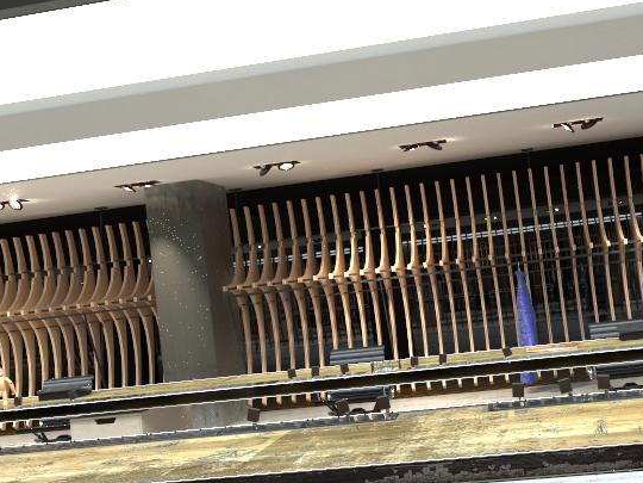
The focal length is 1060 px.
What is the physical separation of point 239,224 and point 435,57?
1355 centimetres

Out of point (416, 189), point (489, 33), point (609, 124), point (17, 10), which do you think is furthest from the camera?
point (416, 189)

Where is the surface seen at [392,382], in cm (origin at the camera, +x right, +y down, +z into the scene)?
(51, 100, 755)

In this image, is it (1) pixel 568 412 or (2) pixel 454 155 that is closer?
(1) pixel 568 412

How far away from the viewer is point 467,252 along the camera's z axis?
19.3 metres

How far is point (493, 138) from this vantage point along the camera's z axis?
37.2 ft

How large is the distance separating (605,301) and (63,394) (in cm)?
1260

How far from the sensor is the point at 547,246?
19.1 meters

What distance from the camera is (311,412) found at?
12186 mm

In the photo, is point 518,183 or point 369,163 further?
point 518,183

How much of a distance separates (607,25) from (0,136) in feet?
13.0

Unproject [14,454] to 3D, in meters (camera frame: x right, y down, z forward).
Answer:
(-1.51, 1.05, 5.21)

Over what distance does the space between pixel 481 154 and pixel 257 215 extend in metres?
7.66

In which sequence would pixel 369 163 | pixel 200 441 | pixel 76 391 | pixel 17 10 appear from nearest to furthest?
pixel 17 10 → pixel 200 441 → pixel 76 391 → pixel 369 163

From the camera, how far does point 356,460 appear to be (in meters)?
3.85

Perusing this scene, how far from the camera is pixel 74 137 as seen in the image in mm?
6918

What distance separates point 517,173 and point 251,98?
11144mm

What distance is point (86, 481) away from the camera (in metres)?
4.11

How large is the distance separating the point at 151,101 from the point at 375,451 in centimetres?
352

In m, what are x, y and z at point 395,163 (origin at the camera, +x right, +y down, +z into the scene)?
(0.89, -0.93, 12.65)

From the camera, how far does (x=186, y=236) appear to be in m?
11.9

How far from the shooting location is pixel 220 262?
12394 mm

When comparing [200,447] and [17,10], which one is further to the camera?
[200,447]
